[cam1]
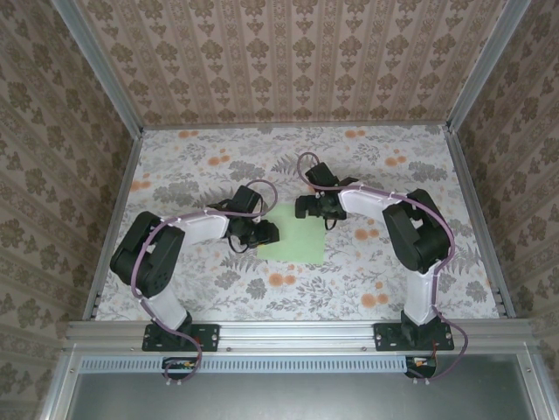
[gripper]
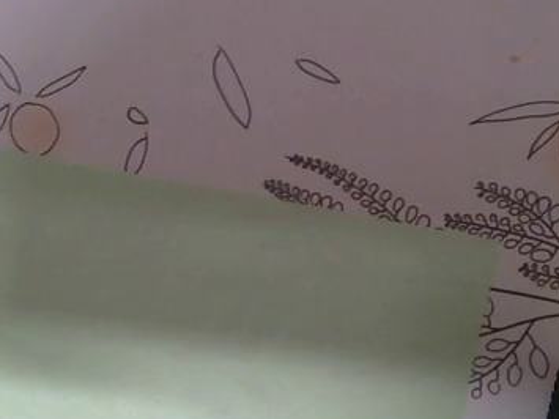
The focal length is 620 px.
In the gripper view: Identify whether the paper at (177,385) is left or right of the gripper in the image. Left, judging by the image.
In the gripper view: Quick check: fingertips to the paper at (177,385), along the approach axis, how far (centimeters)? It's 0.9 cm.
